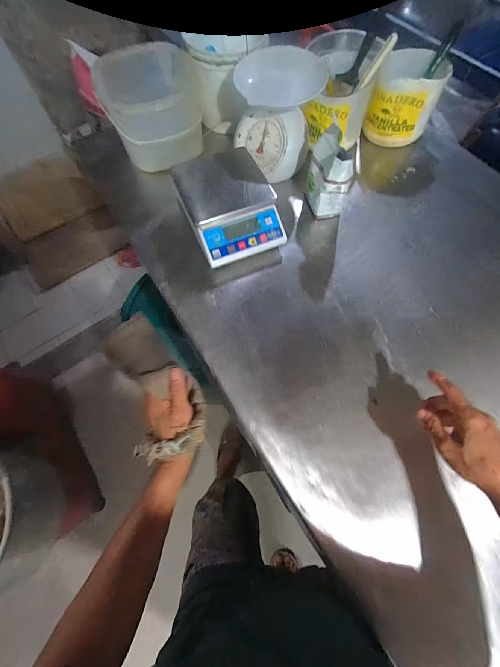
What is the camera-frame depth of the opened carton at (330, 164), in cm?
63.4
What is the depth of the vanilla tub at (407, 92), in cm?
72.9
